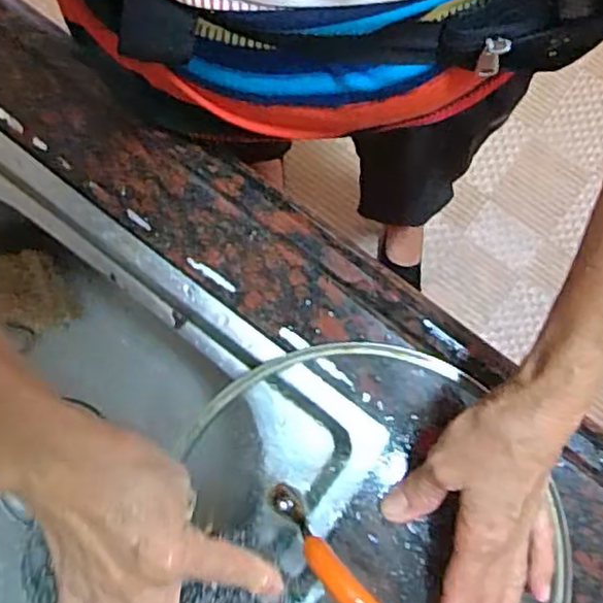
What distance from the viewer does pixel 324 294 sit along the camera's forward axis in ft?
1.438

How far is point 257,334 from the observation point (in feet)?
1.429

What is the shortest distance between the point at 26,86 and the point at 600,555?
47.6 centimetres

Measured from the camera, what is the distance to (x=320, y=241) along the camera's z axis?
0.440m

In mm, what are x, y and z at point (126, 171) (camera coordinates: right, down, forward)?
(-117, -89, 453)

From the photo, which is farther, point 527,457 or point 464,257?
point 464,257

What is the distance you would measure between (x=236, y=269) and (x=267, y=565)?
6.84 inches

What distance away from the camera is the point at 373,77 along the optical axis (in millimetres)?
334

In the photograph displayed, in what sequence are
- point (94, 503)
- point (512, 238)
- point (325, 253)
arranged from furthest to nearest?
1. point (512, 238)
2. point (325, 253)
3. point (94, 503)

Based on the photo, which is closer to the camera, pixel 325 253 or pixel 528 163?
pixel 325 253

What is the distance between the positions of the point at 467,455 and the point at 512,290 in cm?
89.8

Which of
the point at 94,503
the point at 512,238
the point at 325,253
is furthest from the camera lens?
the point at 512,238

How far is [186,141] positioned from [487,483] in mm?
282

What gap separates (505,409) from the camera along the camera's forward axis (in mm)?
335

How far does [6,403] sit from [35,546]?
0.472 feet

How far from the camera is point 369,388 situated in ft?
1.420

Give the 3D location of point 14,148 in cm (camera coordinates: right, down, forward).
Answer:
(-19.1, -10.4, 45.5)

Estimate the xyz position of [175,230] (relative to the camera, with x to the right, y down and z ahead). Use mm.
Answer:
(-82, -49, 449)

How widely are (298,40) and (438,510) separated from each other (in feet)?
0.853

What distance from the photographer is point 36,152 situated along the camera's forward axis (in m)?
0.456

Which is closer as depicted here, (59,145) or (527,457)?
(527,457)

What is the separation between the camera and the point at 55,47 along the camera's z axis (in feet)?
1.507

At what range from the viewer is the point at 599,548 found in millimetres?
417
